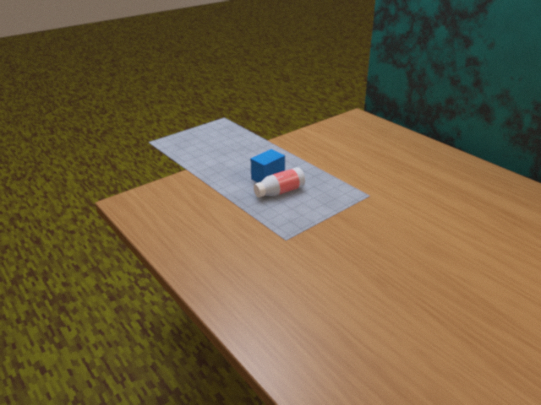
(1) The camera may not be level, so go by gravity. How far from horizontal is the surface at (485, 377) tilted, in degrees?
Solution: 0
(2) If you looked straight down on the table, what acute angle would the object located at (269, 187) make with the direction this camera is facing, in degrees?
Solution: 59
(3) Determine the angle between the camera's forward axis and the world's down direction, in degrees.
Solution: 56
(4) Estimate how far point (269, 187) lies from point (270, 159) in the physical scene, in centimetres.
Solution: 8.7
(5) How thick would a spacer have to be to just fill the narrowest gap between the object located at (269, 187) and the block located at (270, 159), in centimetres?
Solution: 1.5
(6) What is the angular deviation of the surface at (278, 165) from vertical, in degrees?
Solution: 0
